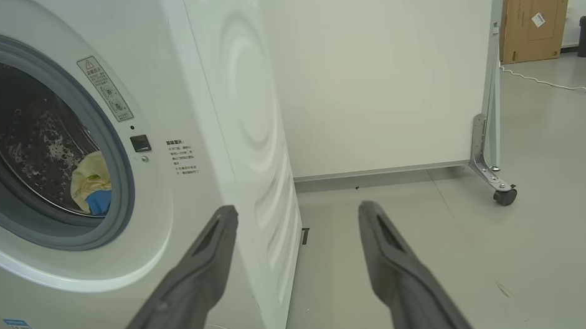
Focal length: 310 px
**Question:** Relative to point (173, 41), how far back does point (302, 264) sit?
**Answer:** 486 millimetres.

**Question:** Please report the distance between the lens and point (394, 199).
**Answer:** 1010 millimetres.

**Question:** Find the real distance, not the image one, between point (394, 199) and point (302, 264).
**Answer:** 399 millimetres.

